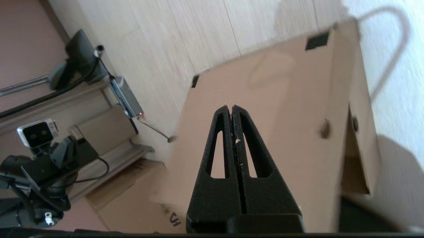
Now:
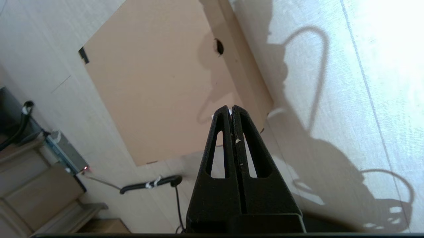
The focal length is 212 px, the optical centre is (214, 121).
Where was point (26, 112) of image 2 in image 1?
[96, 55]
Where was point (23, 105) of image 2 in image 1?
[95, 48]
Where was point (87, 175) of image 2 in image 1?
[141, 121]
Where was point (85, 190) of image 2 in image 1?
[137, 132]
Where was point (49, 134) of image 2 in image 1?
[114, 78]
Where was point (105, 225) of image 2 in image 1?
[149, 166]
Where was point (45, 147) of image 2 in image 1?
[109, 89]
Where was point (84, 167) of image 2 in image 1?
[140, 113]
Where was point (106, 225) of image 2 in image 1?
[150, 166]
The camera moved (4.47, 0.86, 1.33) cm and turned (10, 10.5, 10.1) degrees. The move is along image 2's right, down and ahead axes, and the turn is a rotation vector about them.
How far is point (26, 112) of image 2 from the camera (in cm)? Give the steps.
In image 1: (96, 55)
Lens distortion: too large to triangulate
Depth ≈ 93.3 cm
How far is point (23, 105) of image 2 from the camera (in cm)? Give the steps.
In image 1: (95, 48)
Lens distortion: too large to triangulate
Depth ≈ 93.2 cm
